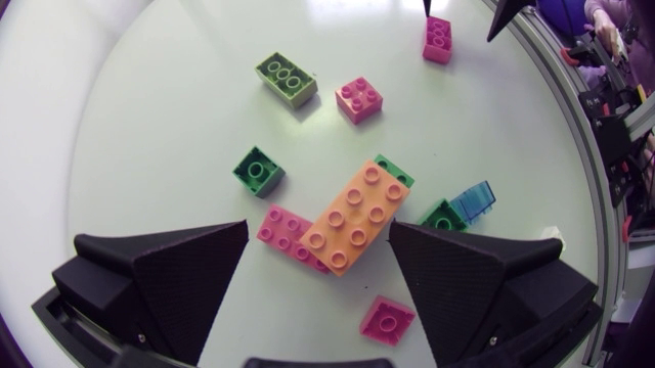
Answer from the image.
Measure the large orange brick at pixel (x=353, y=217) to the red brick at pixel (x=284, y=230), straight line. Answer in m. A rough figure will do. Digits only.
0.07

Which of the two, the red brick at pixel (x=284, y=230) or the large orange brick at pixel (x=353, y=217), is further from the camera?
red brick

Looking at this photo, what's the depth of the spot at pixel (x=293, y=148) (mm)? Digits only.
210

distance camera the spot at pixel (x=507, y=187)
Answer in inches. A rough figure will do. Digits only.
7

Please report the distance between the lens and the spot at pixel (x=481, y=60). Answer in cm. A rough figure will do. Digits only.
21

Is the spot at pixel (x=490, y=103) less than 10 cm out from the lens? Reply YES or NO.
NO

